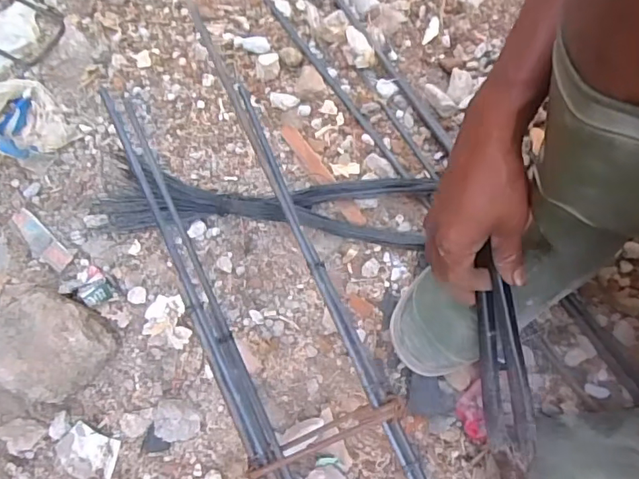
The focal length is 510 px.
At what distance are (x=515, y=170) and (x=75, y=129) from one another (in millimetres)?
486

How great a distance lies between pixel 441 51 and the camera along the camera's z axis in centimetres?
60.4

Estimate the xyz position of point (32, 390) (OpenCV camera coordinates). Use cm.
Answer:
(-27.0, 14.2, 49.2)

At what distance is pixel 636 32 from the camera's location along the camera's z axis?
0.19 metres

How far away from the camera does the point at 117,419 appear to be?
51.2cm

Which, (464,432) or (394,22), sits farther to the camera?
(394,22)

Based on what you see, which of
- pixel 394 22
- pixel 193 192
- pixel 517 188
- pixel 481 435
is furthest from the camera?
pixel 394 22

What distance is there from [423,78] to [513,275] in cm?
29.9

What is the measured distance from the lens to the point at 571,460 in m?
0.44

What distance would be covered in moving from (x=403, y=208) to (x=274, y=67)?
0.727 feet

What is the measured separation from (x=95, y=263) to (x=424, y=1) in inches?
19.04

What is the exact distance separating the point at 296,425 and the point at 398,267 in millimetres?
194

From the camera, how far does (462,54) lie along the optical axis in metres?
0.60

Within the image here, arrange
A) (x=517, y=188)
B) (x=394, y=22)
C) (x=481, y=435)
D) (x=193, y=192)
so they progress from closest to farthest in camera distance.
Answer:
1. (x=517, y=188)
2. (x=481, y=435)
3. (x=193, y=192)
4. (x=394, y=22)

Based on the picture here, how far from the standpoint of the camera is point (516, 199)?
0.37 metres

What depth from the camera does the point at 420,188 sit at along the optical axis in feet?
1.76

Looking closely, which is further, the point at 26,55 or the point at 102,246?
the point at 26,55

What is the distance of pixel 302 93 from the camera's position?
593mm

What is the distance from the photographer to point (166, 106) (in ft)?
1.98

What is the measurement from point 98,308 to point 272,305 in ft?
0.60

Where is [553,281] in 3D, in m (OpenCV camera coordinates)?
(0.208, 0.038, 0.442)

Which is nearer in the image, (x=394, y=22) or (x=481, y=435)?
(x=481, y=435)

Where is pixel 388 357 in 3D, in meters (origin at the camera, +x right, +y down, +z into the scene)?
(0.072, 0.121, 0.521)
